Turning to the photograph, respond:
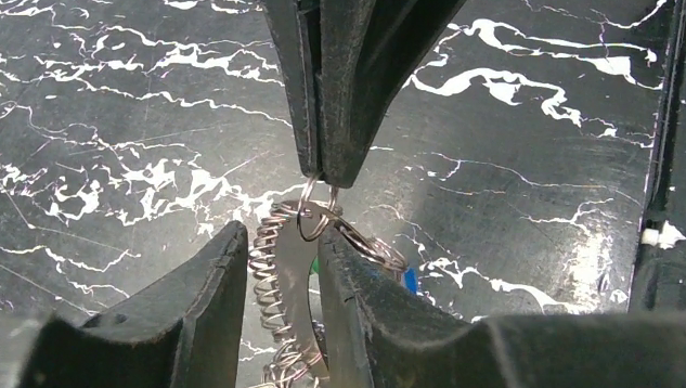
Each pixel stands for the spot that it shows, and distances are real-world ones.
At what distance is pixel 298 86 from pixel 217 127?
0.212 m

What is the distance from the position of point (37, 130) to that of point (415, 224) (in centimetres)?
29.8

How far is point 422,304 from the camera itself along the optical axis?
8.6 cm

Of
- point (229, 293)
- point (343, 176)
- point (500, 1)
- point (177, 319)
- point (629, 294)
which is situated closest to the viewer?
point (177, 319)

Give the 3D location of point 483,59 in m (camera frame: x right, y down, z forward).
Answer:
(0.087, -0.085, 0.302)

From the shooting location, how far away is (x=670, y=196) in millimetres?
254

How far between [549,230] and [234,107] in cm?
20.7

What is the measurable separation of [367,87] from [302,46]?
2.1 centimetres

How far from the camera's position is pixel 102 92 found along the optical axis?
13.63 inches

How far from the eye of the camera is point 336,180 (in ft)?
0.435

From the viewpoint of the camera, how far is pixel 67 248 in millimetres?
293

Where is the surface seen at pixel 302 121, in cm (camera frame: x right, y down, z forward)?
(-1.1, -1.9, 12.4)

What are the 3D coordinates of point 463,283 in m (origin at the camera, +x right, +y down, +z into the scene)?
(0.060, 0.045, 0.248)

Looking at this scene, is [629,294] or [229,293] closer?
[229,293]

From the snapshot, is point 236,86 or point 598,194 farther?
point 236,86

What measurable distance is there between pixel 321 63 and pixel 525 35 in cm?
23.4

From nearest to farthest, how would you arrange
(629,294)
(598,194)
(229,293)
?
(229,293)
(629,294)
(598,194)

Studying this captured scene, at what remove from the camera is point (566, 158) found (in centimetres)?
26.7

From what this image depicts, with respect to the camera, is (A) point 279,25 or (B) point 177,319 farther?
(A) point 279,25

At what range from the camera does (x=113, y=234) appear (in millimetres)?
292

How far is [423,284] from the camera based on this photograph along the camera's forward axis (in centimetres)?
25.1

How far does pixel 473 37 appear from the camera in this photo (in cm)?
31.0
